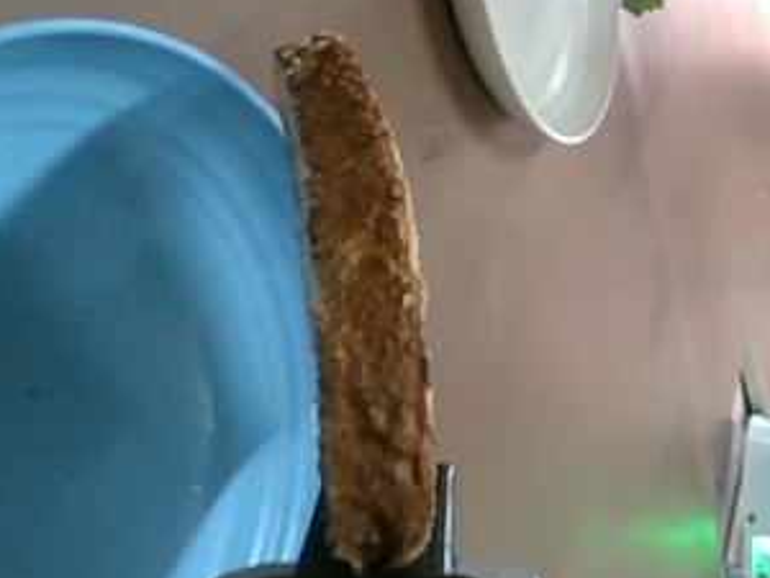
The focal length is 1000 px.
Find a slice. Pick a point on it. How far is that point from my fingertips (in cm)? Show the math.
Where the fingertips would meet: at (389, 523), depth ≈ 16.4 cm
Slice: at (363, 304), depth ≈ 13.4 cm
Forward = object depth − fingertip depth = 13.4 − 16.4 = -3.0 cm
Right of the fingertips ≈ -0.2 cm
Down from the fingertips ≈ -4.1 cm
Distance = √(forward² + right² + down²) = √((-3.0)² + (-0.2)² + (-4.1)²) = 5.1 cm
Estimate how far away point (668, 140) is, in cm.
78.1
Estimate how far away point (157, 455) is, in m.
0.254
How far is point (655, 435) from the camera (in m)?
0.689
